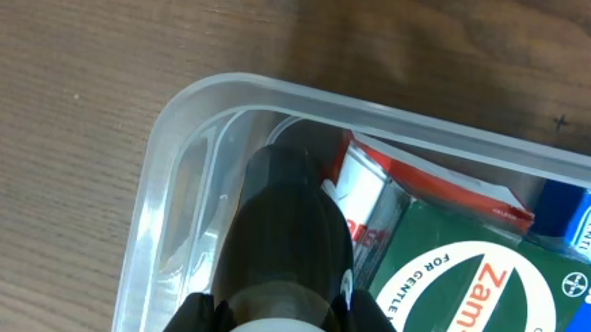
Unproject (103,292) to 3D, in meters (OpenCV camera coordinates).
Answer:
(-0.095, 0.062, 0.211)

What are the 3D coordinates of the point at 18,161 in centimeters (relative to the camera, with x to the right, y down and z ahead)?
(-12.9, -0.2, 19.6)

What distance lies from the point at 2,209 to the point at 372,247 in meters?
0.178

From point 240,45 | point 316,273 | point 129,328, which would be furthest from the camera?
point 129,328

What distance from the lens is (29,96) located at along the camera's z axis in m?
0.188

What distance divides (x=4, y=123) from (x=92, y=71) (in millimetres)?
51

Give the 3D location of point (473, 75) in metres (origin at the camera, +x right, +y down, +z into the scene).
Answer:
(0.070, -0.036, 0.177)

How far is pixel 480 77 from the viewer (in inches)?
6.98

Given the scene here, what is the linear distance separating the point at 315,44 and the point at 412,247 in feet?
0.297

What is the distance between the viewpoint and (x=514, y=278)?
12.8 centimetres

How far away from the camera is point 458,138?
18.0 cm

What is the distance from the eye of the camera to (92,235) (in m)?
0.203

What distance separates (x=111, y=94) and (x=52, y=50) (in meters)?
0.032

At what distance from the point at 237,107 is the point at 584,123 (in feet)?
0.449

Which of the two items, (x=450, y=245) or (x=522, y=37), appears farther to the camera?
(x=522, y=37)

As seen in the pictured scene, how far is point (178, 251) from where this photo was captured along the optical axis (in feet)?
0.647

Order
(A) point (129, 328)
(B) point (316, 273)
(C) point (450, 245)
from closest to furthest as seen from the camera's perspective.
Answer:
(B) point (316, 273)
(C) point (450, 245)
(A) point (129, 328)

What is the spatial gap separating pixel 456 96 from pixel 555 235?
62 millimetres

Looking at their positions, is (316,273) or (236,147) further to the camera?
(236,147)

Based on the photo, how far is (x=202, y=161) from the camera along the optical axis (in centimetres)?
18.3

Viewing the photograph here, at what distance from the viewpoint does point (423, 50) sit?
176 millimetres

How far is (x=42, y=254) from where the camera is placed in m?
0.207
